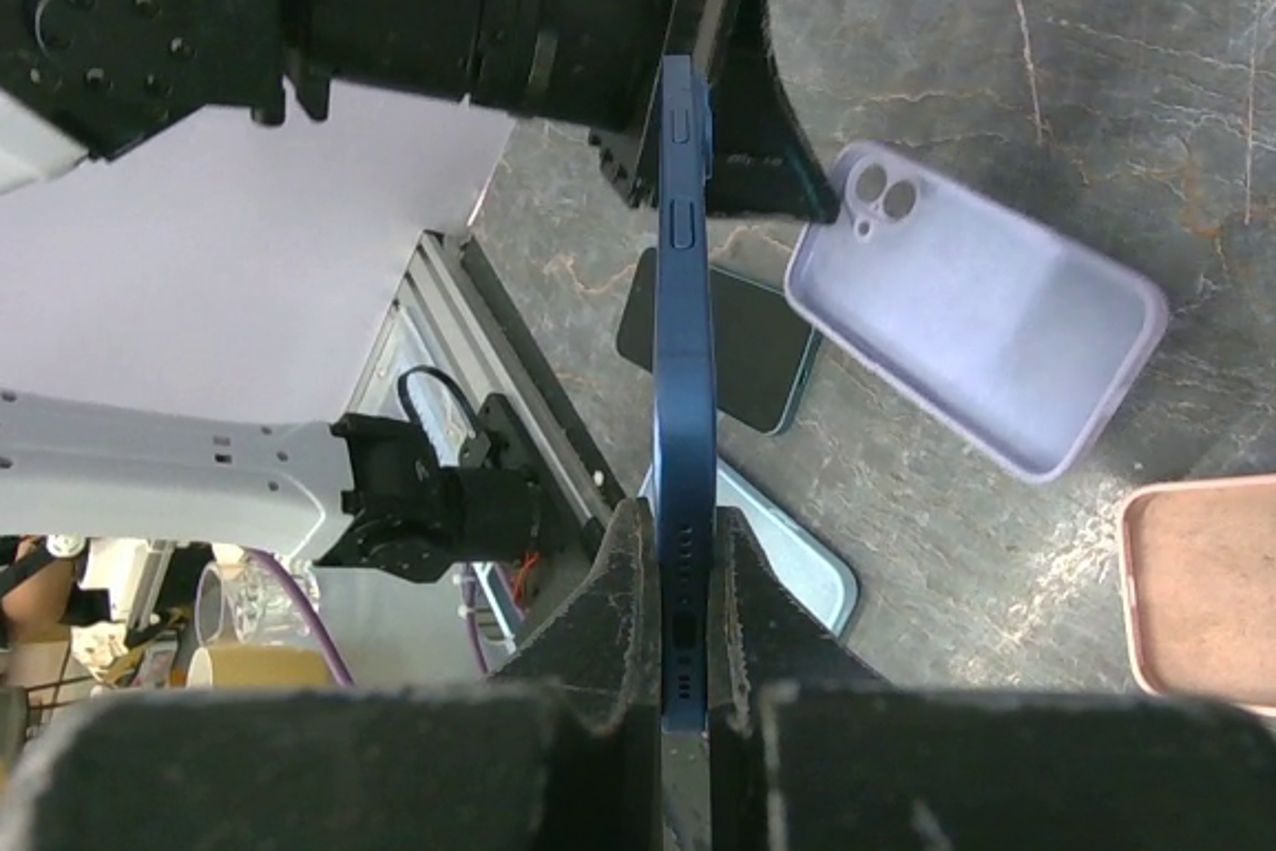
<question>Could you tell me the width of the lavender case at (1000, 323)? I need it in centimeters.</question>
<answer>~7.5 cm.</answer>
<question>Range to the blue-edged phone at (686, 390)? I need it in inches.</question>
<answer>~4.2 in.</answer>
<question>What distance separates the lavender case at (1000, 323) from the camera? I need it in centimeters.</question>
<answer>~30.6 cm.</answer>
